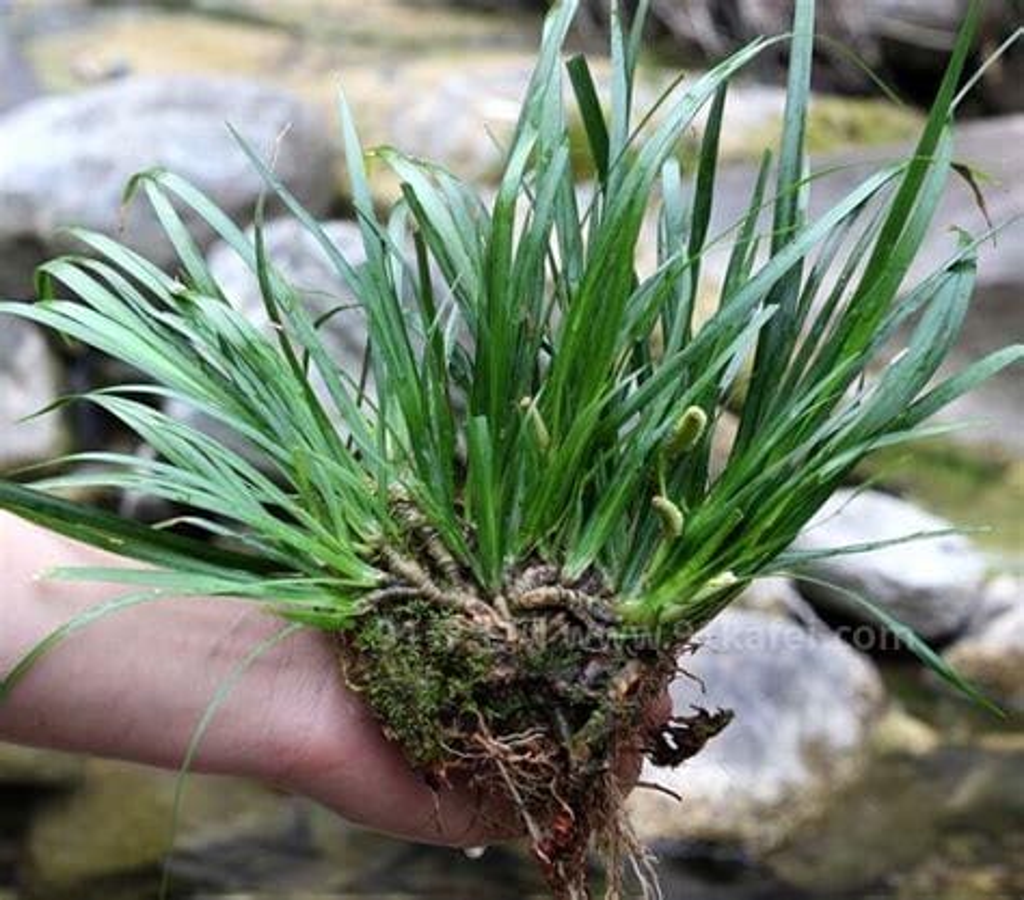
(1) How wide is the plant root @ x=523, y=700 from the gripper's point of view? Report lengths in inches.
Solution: 3.3 in
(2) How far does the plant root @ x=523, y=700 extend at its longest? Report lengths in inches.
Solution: 5.6 in
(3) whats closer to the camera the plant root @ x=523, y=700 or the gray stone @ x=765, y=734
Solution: the plant root
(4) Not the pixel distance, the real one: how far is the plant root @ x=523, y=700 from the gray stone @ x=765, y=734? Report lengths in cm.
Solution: 77.3 cm
